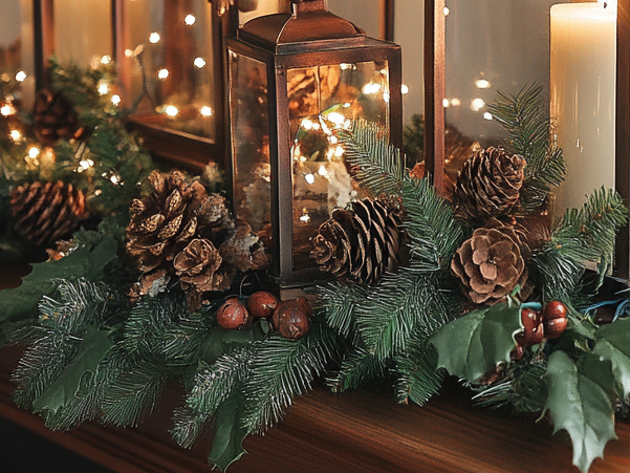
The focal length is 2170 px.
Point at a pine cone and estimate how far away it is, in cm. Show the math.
Pixel: (168, 219)
Edge pixels: (136, 264), (197, 178)
Span in the image = sqrt((197 - 136)**2 + (264 - 178)**2) = 105 px
Physical span ~ 6.4 cm
Depth = focal length * physical span / span in the image = 2170 * 6.4 / 105 = 132.3 cm
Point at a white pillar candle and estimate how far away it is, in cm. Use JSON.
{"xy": [599, 112], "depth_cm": 125.4}
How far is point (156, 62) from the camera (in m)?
1.579
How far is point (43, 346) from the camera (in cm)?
130.2
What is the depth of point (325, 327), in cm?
125.9
